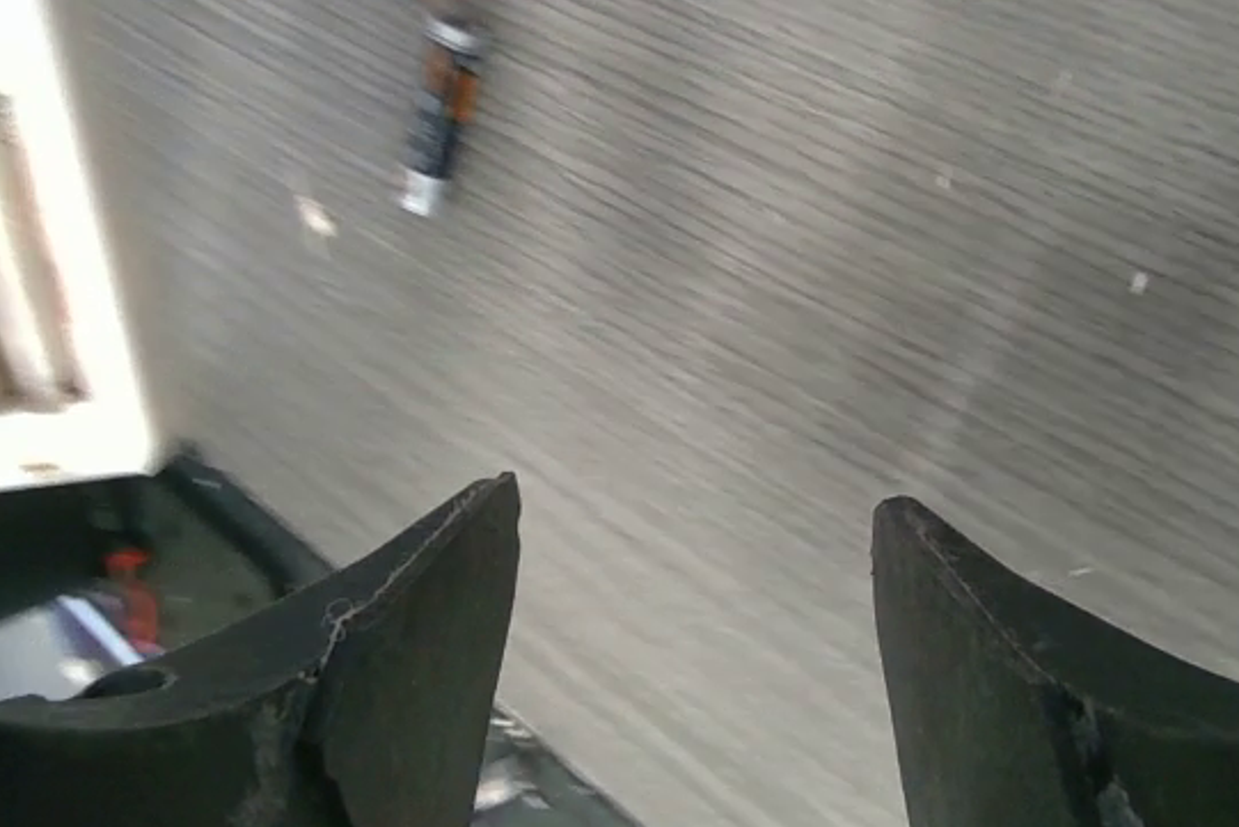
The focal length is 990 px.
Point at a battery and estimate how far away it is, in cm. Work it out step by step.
Location: (445, 99)
Opposite edges: (425, 216), (457, 19)
Apparent size = sqrt((457 - 425)**2 + (216 - 19)**2) = 200 px
Physical size ~ 4.3 cm
Distance = focal length * physical size / apparent size = 990 * 4.3 / 200 = 21.3 cm
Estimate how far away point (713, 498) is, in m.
0.206
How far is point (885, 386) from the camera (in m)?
0.178
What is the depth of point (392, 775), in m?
0.092
